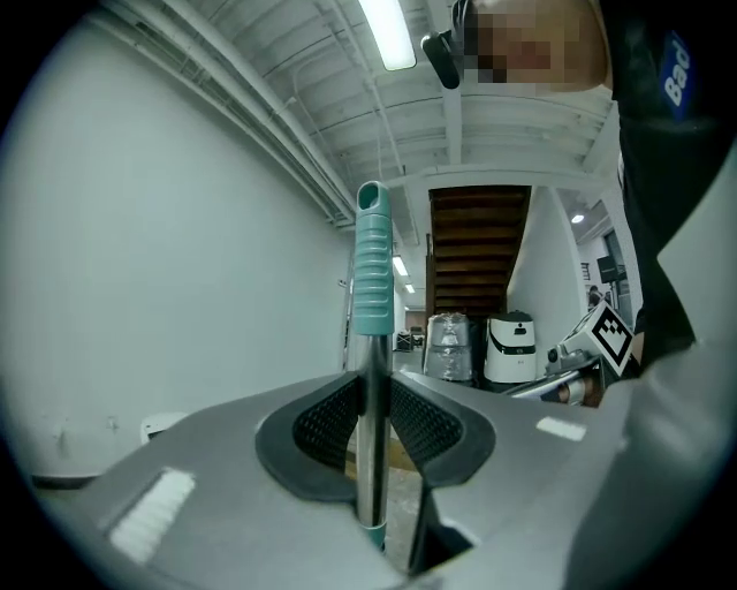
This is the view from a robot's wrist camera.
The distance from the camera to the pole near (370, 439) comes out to 0.091 m.
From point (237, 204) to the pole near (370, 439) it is 1.565 m.
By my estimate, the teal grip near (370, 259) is 0.098 m from the camera.
